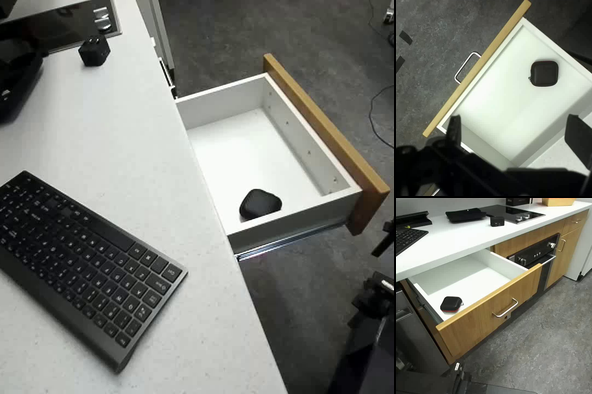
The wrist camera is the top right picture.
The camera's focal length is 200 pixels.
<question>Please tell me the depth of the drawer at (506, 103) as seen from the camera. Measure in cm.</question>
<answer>63.3 centimeters</answer>
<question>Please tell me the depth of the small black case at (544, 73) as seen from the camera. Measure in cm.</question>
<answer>56.1 centimeters</answer>
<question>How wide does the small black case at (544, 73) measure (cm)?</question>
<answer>7.4 centimeters</answer>
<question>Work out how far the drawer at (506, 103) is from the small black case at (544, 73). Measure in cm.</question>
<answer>14.8 centimeters</answer>
